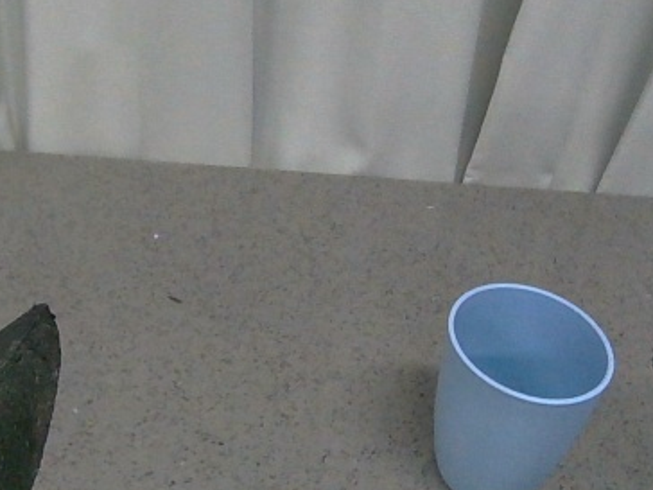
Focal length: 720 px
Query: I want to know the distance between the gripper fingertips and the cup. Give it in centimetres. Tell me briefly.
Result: The gap from the gripper tips to the cup is around 32.3 cm.
